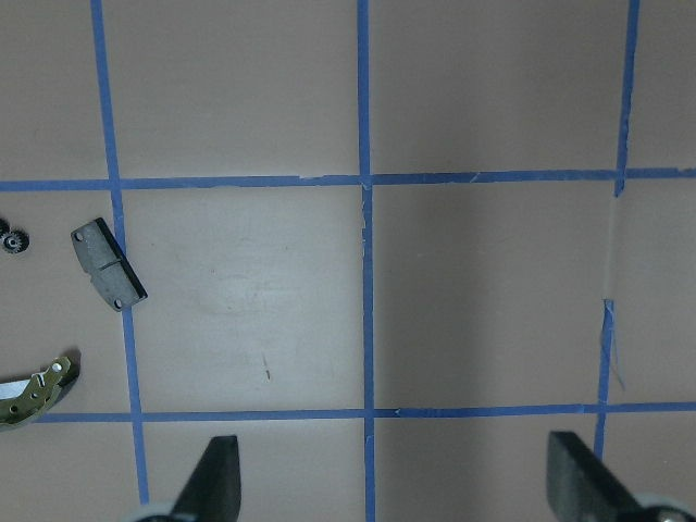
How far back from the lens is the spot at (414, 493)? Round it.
roughly 54 centimetres
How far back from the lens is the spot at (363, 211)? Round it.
roughly 48 centimetres
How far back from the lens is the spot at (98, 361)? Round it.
roughly 51 centimetres
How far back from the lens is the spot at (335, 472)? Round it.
roughly 53 centimetres
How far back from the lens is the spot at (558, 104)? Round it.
roughly 47 centimetres
